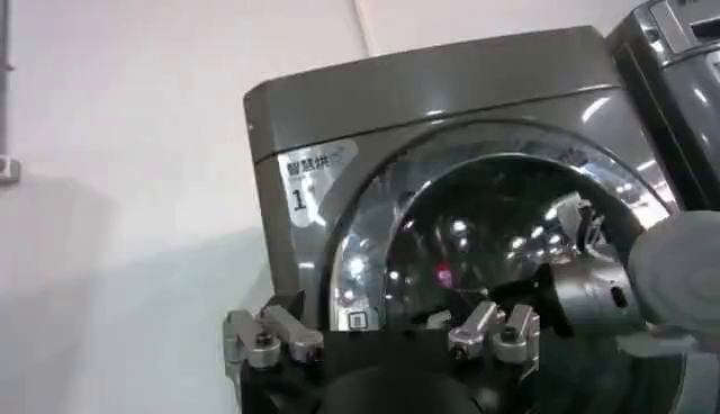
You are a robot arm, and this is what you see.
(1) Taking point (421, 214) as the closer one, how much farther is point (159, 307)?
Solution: 2.3 feet
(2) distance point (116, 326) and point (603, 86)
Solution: 4.9 feet
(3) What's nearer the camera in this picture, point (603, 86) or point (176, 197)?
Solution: point (603, 86)
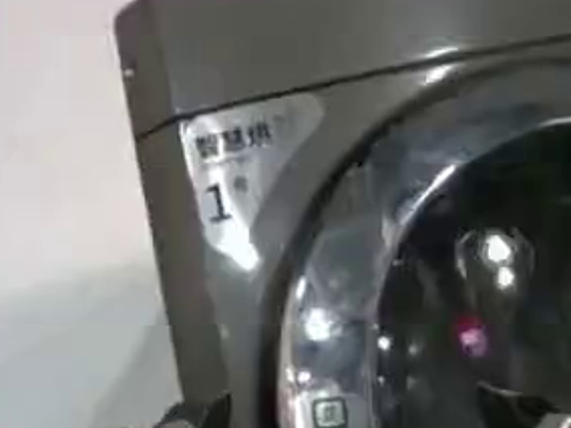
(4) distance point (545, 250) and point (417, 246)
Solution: 0.4 feet
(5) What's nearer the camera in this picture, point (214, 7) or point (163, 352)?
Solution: point (214, 7)
